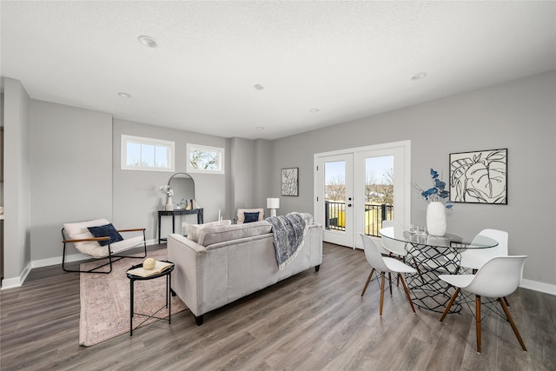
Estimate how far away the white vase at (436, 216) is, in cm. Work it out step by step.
Edge pixels: (436, 201), (436, 236)
Actual size ≈ 39.9 cm
Apparent size = 236 - 201 = 35 px
Focal length ≈ 220 px
Depth = focal length · actual size / apparent size = 220 · 39.9 / 35 = 250.8 cm
